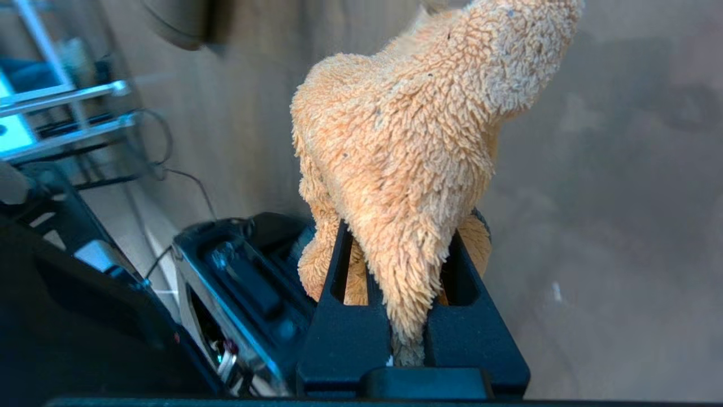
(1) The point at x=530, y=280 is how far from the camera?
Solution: 374 millimetres from the camera.
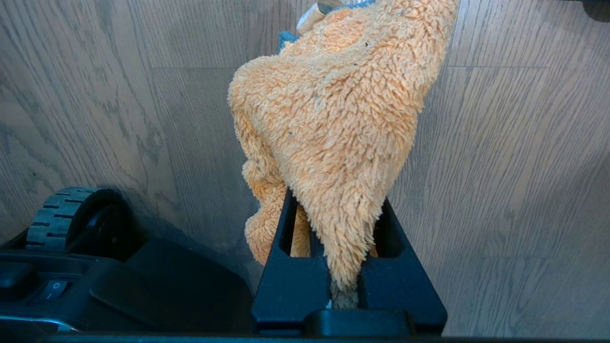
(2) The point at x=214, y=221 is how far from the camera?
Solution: 485 millimetres from the camera.
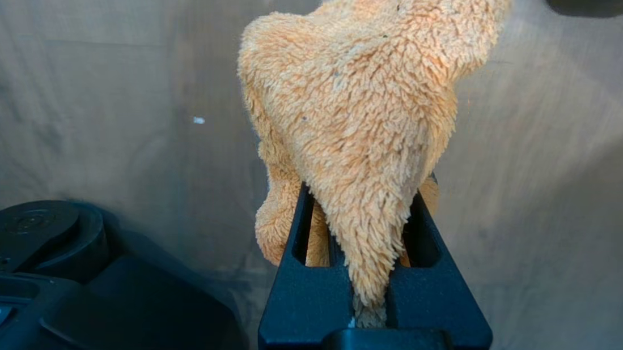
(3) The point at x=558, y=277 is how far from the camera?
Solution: 491 millimetres from the camera.
